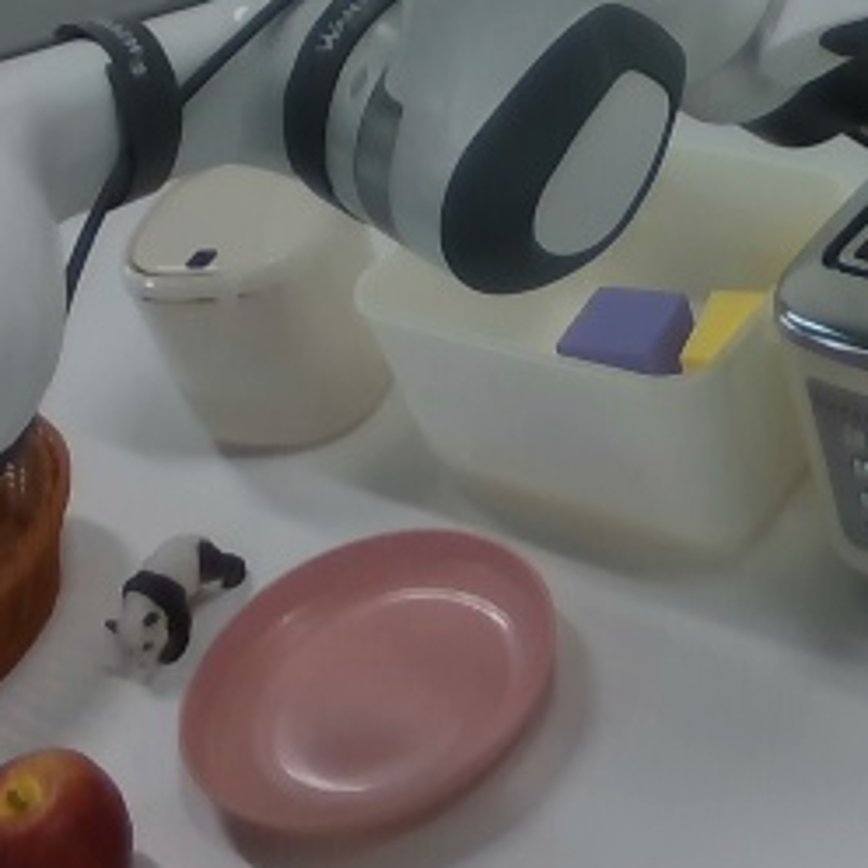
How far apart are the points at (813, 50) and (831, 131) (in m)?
0.073
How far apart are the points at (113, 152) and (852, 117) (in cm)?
29.5
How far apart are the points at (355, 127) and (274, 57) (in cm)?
5.1
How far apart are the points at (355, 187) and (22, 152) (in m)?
0.149
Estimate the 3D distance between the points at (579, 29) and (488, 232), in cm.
7.6
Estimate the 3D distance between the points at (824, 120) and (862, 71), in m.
0.025
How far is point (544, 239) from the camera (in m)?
0.733
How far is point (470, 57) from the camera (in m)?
0.711
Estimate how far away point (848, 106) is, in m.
0.858
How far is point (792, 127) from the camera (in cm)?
85.5
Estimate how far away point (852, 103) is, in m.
0.858
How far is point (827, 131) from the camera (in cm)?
86.4
